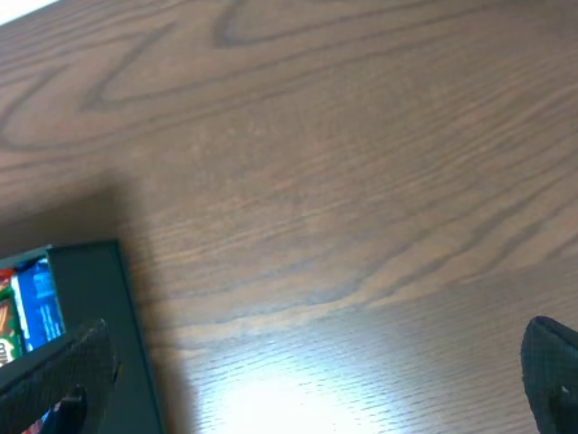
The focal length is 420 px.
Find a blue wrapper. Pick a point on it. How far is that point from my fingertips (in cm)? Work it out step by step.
Where the fingertips would meet: at (310, 353), depth ≈ 9.5 cm
Blue wrapper: at (34, 289), depth ≈ 31.2 cm
Ahead = object depth - fingertip depth = 31.2 - 9.5 = 21.7 cm
Right of the fingertips ≈ -20.7 cm
Down from the fingertips ≈ 3.3 cm
Straight-line distance = √(ahead² + right² + down²) = √(21.7² + (-20.7)² + 3.3²) = 30.2 cm
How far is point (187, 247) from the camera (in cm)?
36.6
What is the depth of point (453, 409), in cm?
32.5
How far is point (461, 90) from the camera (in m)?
0.330
